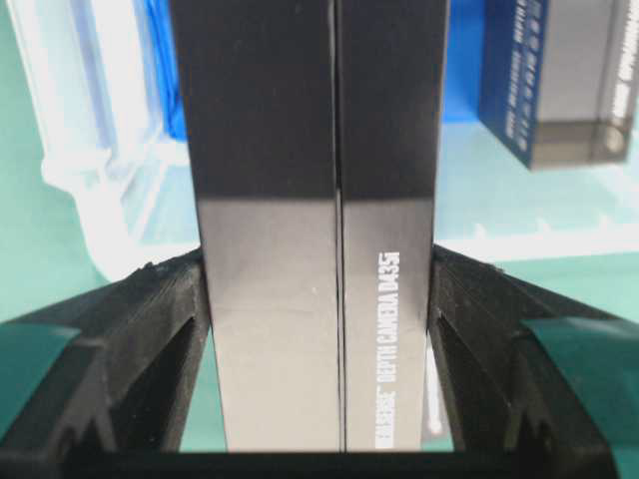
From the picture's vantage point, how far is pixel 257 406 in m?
0.162

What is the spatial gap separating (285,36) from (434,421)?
0.366 metres

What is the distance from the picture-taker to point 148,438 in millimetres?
125

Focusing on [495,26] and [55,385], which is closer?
[55,385]

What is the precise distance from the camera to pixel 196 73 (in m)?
0.128

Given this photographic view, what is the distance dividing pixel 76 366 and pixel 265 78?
0.068 m

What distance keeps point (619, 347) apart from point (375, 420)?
3.26 inches

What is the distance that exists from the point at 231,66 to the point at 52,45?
5.27 inches

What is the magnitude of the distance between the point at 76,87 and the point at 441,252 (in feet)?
0.522

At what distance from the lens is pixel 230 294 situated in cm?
15.0

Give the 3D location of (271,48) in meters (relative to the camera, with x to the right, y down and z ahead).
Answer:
(-0.008, -0.037, 0.127)

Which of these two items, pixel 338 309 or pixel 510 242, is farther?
pixel 510 242

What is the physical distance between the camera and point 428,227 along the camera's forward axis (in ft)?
0.473

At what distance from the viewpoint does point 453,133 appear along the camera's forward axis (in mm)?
401

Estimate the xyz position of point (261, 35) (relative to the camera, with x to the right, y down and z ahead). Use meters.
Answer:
(-0.009, -0.040, 0.126)

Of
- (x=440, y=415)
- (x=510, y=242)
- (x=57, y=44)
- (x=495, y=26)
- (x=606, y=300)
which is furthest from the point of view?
(x=606, y=300)

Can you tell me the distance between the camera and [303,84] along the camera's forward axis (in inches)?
5.14

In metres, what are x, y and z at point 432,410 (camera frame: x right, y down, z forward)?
(0.085, 0.120, 0.433)

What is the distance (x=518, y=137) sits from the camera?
0.339 metres

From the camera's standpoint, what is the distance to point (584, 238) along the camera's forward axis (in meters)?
0.297

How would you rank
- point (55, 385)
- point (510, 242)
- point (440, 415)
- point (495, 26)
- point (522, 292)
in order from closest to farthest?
1. point (55, 385)
2. point (522, 292)
3. point (510, 242)
4. point (495, 26)
5. point (440, 415)

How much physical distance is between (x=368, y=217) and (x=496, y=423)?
0.167ft
